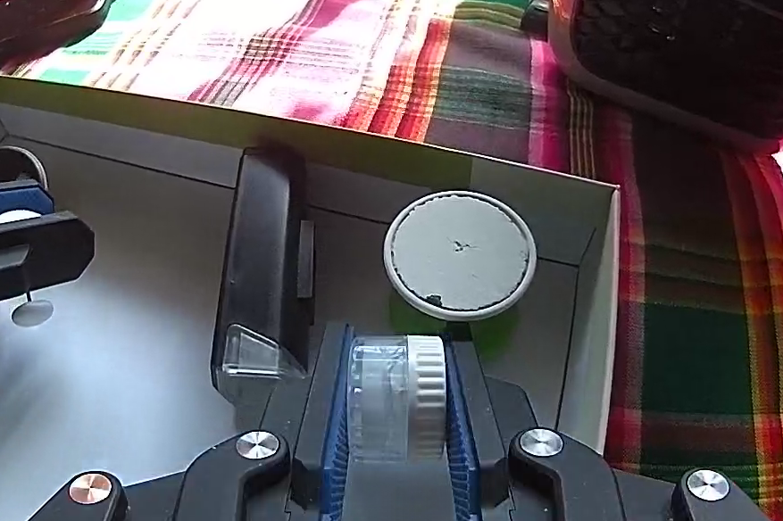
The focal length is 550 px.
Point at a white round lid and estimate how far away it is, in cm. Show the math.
Position in the image: (460, 265)
Opposite edges: (382, 256), (537, 256)
Span in the image = 537 - 382 = 155 px
True span ≈ 3.4 cm
Distance = focal length × true span / span in the image = 550 × 3.4 / 155 = 12.1 cm
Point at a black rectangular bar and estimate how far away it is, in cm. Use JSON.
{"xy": [266, 263], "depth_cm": 12.6}
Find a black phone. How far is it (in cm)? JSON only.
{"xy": [12, 27], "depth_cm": 24.8}
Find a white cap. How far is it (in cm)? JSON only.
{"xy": [426, 396], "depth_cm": 10.2}
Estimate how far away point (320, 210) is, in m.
0.167
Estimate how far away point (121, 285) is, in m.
0.152
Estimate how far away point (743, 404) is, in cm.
12.4
